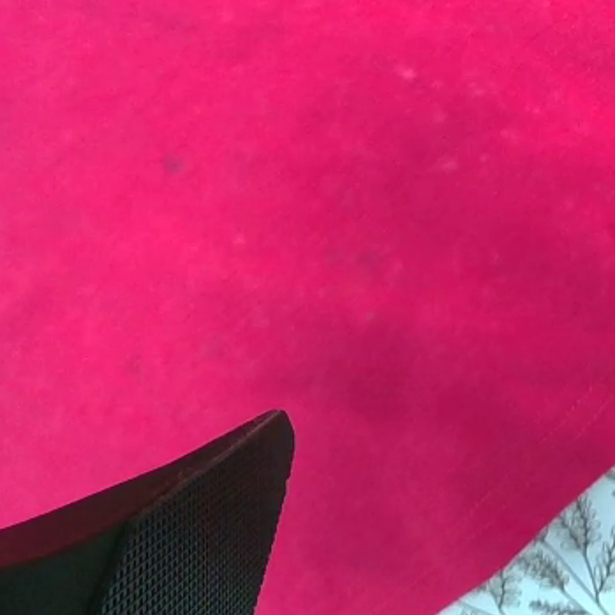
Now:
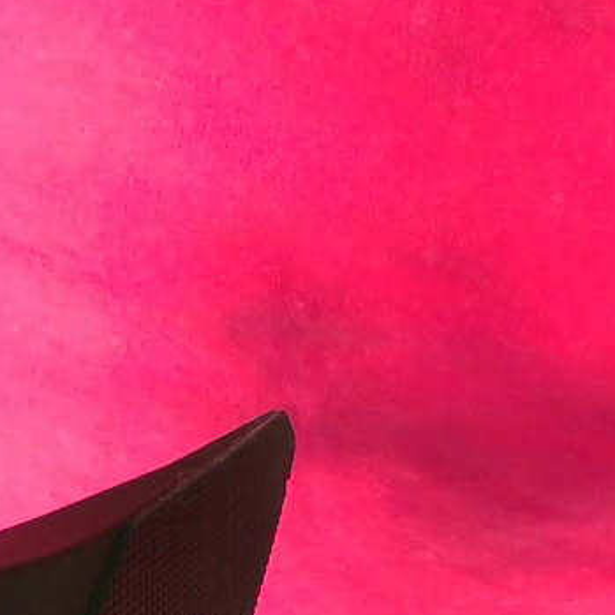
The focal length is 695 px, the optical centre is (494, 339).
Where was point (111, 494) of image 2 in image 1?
on the gripper
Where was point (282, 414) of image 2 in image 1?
on the gripper
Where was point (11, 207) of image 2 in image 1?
out of view
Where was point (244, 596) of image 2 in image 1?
on the gripper
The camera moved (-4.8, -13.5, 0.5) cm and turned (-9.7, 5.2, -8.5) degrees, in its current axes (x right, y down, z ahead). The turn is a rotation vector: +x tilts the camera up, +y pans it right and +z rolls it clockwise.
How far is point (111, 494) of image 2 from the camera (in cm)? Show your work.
Match in image 1: it moves with the camera, so can't triangulate
Depth by eye ≈ 9.8 cm
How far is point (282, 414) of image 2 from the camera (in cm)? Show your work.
Match in image 1: it moves with the camera, so can't triangulate
Depth by eye ≈ 14.3 cm
